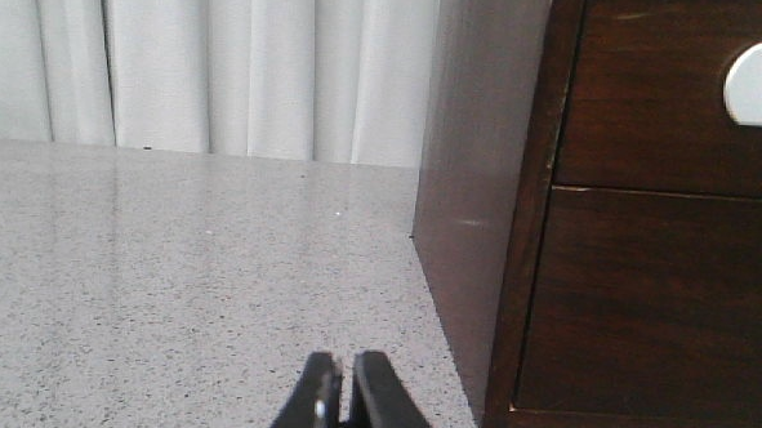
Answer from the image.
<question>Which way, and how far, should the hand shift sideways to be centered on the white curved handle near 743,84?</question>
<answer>0.147 m right</answer>
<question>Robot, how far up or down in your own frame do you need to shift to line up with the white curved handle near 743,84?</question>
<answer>0.035 m up</answer>
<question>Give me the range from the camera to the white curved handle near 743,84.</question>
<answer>0.236 m</answer>
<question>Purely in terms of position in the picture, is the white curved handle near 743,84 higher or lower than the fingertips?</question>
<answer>higher</answer>
